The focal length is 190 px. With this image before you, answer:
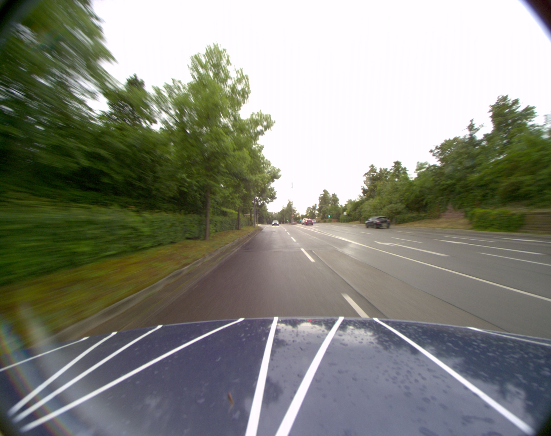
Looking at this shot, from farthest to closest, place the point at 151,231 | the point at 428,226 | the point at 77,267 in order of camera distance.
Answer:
the point at 428,226
the point at 151,231
the point at 77,267

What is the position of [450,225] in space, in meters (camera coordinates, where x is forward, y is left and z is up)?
(17.40, -15.64, -0.47)

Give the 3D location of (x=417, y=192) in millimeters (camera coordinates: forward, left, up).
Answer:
(24153, -17623, 3502)

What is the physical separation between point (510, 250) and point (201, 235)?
1374 centimetres

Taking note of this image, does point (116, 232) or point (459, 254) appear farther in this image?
point (459, 254)

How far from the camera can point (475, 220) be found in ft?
48.5

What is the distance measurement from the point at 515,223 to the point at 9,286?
21.3m

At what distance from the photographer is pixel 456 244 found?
30.6ft

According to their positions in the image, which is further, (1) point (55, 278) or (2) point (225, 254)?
(2) point (225, 254)

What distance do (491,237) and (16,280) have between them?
18.2 m

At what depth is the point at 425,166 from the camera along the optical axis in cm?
2143

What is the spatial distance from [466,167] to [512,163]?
17.8ft

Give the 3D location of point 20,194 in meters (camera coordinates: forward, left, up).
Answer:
(5.98, 7.90, 0.78)

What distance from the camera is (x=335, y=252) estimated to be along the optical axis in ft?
28.5

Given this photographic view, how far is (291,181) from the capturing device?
2593 inches

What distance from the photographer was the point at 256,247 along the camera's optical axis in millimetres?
11558

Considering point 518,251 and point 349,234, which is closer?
point 518,251

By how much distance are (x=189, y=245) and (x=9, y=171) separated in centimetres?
584

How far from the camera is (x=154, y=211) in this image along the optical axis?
12597 mm

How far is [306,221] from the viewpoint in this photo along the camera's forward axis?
150 feet

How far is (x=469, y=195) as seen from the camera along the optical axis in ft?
58.7

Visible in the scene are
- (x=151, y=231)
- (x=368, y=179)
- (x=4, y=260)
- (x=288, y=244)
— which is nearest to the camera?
(x=4, y=260)

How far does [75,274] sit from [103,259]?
0.68 meters
